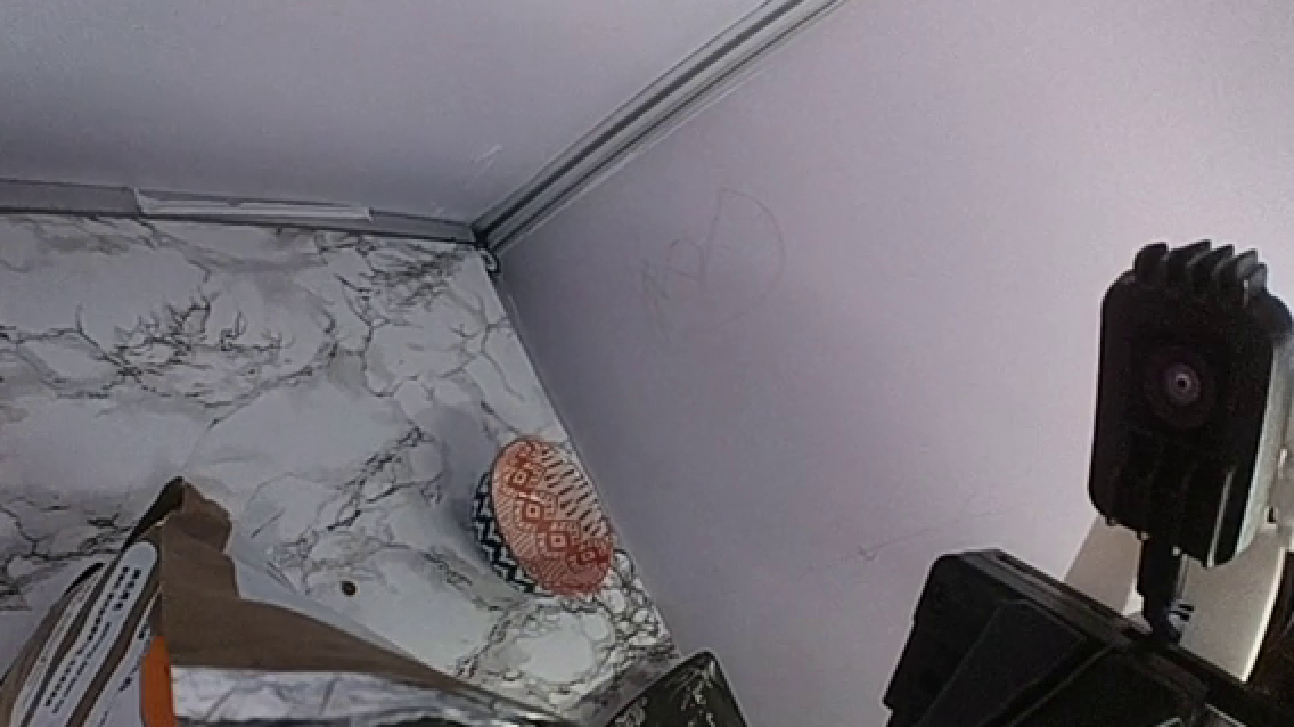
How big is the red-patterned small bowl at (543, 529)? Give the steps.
Real size ≈ 11.5 cm
Opposite edges: (503, 449), (575, 594)
Apparent size = √((575 − 503)² + (594 − 449)²) = 162 px
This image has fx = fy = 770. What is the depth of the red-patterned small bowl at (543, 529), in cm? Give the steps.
Depth = focal length × real size ÷ apparent size = 770 × 11.5 ÷ 162 = 54.7 cm
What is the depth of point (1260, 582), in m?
0.117
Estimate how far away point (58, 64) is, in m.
0.314
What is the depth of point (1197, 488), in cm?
10.7
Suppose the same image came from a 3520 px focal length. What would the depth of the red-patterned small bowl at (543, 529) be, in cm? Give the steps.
Depth = focal length × real size ÷ apparent size = 3520 × 11.5 ÷ 162 = 249.9 cm
